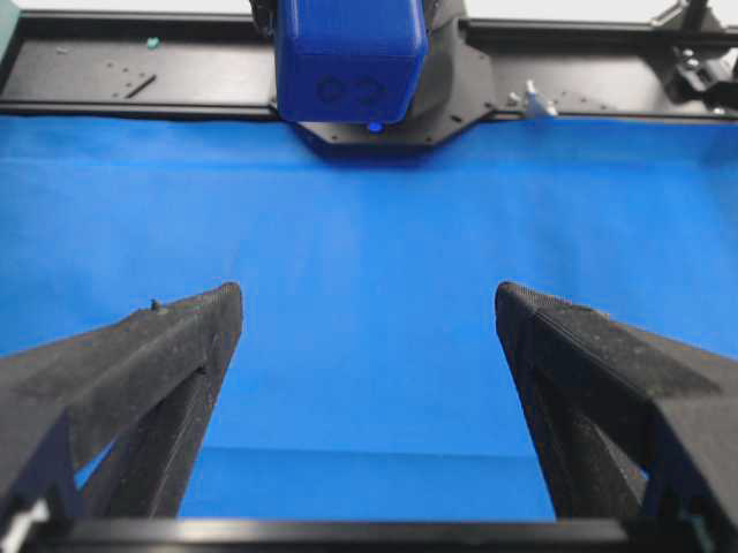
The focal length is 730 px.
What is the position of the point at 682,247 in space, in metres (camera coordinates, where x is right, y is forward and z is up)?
(0.249, 0.560, 0.019)

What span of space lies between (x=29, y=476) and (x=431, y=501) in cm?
35.2

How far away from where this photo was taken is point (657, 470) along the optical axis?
0.294 feet

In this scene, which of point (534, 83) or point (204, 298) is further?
point (534, 83)

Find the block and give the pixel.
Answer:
(347,58)

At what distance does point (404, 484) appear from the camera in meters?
0.421

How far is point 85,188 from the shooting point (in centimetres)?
59.9

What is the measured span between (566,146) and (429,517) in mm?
357

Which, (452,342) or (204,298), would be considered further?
(452,342)

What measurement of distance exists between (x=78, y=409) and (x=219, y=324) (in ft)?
0.188

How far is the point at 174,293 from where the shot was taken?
52.4cm

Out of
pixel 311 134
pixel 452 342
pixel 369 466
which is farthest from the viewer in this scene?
pixel 311 134

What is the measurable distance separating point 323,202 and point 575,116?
0.246m

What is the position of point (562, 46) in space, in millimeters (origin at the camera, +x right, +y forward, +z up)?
(216, 768, 236)

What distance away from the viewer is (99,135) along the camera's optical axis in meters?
0.636

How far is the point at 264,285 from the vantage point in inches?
20.84

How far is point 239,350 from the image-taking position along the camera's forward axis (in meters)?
0.488

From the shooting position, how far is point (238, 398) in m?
0.461
